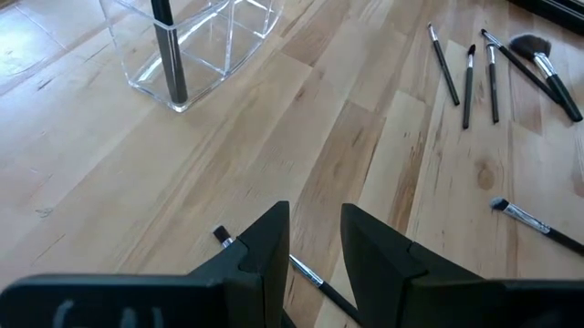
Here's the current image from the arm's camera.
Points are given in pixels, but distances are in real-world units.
Point (36, 210) and point (266, 117) are 17 centimeters apart.
Relative to the camera, point (122, 21) is deeper than point (318, 225) by 6 centimeters.
The distance from the camera to point (266, 117) is 26 centimeters.
